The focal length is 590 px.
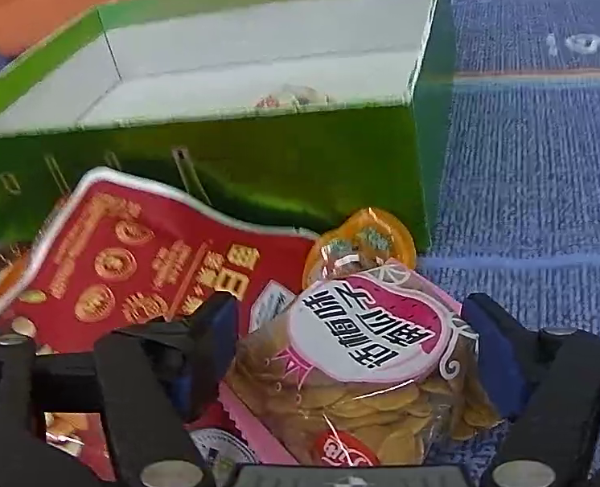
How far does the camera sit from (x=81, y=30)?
428mm

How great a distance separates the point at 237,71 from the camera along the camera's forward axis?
43.4 cm

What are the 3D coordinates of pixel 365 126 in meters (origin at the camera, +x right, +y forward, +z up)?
(0.023, 0.206, 0.041)

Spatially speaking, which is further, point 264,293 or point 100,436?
point 264,293

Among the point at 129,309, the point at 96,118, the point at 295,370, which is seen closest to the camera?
the point at 295,370

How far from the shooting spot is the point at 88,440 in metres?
0.164

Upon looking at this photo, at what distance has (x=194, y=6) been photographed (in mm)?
417

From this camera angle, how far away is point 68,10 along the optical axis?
1.887 feet

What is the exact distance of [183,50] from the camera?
0.444 metres

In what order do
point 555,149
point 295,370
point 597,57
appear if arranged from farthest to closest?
point 597,57, point 555,149, point 295,370

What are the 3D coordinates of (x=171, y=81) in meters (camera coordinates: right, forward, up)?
(-0.102, 0.452, 0.125)

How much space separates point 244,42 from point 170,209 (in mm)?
237

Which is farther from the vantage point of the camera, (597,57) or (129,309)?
(597,57)

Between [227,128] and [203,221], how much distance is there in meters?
0.037

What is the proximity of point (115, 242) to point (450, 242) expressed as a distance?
0.132 m

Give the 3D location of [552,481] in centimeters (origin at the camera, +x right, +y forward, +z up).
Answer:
(2.6, 5.7, -2.7)

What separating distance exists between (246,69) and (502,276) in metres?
0.283

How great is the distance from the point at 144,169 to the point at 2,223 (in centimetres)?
12.2

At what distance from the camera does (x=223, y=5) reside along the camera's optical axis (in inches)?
16.14

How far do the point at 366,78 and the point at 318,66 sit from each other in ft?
0.151

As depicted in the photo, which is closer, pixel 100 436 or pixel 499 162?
pixel 100 436

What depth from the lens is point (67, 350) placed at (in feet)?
0.589

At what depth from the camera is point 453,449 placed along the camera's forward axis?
0.488 feet
